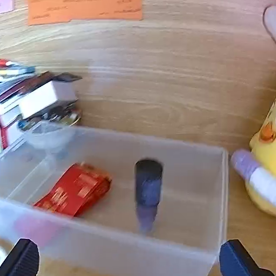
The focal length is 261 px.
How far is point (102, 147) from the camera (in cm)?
34.7
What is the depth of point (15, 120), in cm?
41.8
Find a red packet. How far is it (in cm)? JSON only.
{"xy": [76, 194], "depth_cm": 31.9}
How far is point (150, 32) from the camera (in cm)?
34.8
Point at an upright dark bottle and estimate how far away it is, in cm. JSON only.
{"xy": [148, 186], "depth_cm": 23.8}
